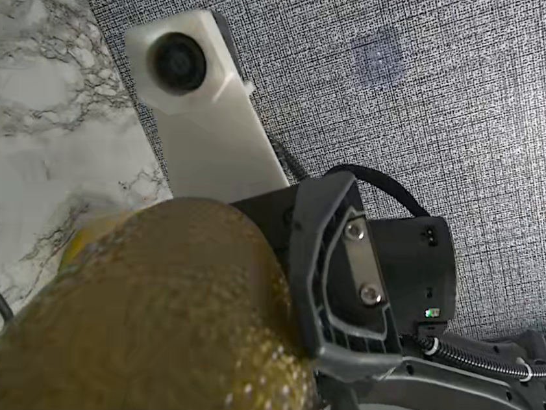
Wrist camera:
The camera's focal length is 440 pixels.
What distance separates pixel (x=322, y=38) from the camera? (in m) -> Around 0.574 meters.
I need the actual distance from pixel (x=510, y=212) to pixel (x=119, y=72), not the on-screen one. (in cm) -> Around 60.7 centimeters.
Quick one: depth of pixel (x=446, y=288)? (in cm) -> Around 20.9 centimeters.
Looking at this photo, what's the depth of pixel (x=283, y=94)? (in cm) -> Around 62.0 centimeters.
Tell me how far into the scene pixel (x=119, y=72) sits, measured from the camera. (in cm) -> Around 63.0 centimeters.
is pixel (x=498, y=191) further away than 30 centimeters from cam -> Yes.
